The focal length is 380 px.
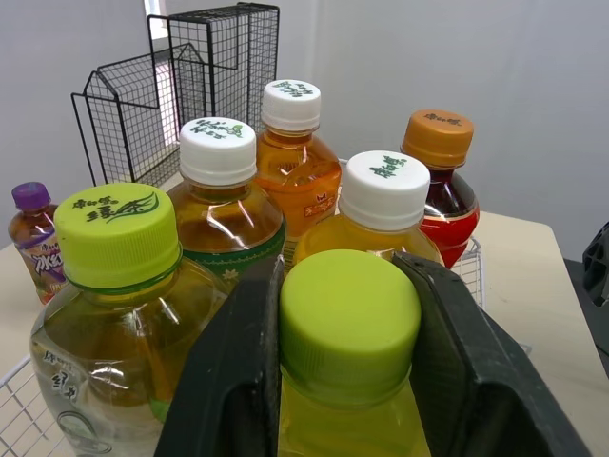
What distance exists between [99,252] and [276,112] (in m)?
0.121

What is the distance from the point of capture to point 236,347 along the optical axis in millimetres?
61

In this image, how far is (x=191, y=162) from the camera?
0.478ft

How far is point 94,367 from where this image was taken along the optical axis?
10.9cm

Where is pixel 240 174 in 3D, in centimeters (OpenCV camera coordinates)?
(-2.6, -2.2, 15.1)

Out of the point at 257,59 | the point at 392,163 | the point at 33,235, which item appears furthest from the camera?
the point at 257,59

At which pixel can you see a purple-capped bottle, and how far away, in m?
(33,239), 0.378 m

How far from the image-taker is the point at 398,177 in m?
0.119

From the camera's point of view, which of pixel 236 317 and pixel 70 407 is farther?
pixel 70 407

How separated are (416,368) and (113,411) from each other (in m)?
0.092

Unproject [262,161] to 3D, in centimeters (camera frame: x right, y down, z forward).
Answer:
(-2.4, -3.7, 20.3)

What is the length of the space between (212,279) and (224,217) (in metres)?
0.035

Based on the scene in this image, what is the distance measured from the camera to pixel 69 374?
0.366 ft

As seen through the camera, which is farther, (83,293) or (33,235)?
(33,235)

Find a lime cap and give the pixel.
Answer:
(349,325)

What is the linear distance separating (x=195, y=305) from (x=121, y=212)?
0.038 metres

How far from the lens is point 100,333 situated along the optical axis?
0.109 meters

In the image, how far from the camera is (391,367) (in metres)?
0.073

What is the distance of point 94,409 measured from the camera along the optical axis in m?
0.114
